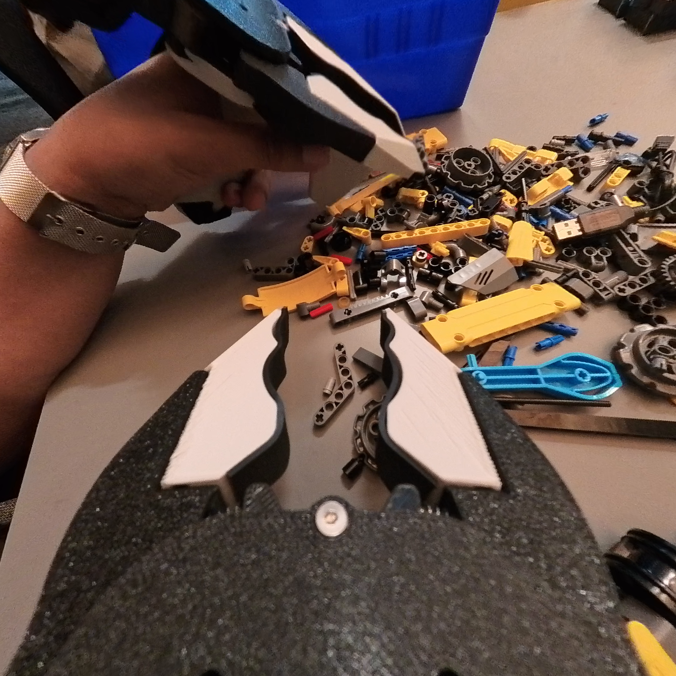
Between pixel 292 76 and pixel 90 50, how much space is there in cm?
80.8

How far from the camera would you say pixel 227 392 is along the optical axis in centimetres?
8.4

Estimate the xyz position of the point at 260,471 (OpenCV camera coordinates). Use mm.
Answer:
(-19, 32, 68)

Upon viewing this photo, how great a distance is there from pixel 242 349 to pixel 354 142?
0.12 metres

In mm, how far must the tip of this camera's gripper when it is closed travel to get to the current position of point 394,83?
221

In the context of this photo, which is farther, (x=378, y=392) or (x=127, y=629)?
(x=378, y=392)

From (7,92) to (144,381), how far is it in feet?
11.96

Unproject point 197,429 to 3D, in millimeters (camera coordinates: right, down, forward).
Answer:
(-36, 24, 73)

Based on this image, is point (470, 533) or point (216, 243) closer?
point (470, 533)

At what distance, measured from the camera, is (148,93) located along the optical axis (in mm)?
129

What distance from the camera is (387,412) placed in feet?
0.26

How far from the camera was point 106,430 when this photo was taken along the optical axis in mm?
174

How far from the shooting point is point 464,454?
68 mm

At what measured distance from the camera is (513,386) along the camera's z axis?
0.14 m

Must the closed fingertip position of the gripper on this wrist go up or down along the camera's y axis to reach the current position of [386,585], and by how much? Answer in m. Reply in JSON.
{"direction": "down", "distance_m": 0.053}

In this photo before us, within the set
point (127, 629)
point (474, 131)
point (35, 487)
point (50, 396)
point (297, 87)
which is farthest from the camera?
point (474, 131)

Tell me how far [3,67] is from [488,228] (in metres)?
0.88

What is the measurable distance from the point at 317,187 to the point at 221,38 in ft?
0.27

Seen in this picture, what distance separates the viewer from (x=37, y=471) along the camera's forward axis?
0.551ft

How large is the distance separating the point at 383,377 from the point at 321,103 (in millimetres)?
125

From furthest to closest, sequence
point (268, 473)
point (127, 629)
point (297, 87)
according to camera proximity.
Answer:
1. point (297, 87)
2. point (268, 473)
3. point (127, 629)

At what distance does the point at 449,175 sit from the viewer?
207 millimetres

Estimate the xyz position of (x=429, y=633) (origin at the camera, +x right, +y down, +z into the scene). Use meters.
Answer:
(0.013, 0.041, 0.040)

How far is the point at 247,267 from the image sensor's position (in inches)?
8.23

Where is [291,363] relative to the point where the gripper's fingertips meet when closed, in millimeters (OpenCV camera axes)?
(-29, 31, 27)

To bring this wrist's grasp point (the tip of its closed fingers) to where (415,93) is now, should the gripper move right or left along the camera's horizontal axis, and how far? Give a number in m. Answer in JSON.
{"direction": "right", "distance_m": 0.067}

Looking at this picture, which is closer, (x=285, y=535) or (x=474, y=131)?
(x=285, y=535)
